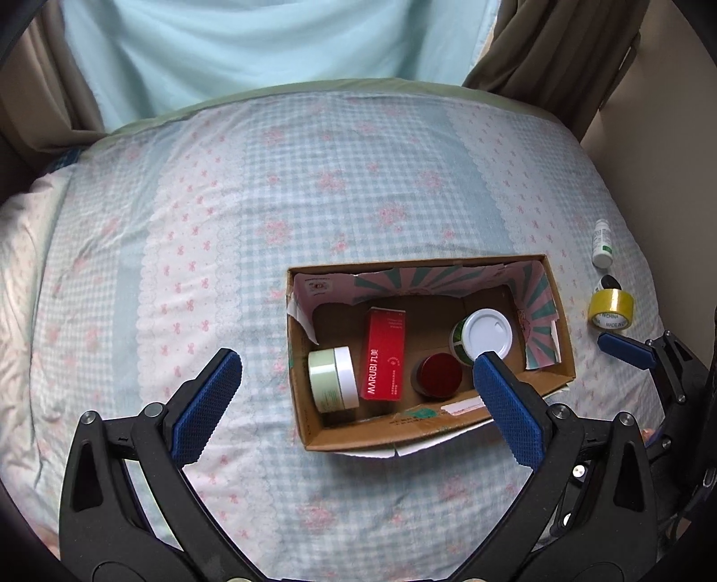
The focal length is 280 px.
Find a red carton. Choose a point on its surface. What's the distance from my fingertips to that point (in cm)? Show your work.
Where the fingertips would meet: at (358, 347), depth ≈ 13.1 cm
Red carton: at (385, 360), depth ≈ 29.3 cm
Ahead = object depth − fingertip depth = 29.3 − 13.1 = 16.2 cm
Right of the fingertips ≈ 2.9 cm
Down from the fingertips ≈ 5.9 cm
Distance = √(ahead² + right² + down²) = √(16.2² + 2.9² + 5.9²) = 17.5 cm
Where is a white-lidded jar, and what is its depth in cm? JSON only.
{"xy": [486, 333], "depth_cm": 30.2}
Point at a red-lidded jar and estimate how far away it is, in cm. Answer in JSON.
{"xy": [438, 375], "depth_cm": 29.3}
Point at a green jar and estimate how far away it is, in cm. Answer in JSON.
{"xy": [332, 380], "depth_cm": 25.5}
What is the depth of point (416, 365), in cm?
33.3
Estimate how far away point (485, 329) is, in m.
0.30
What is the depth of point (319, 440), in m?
0.22
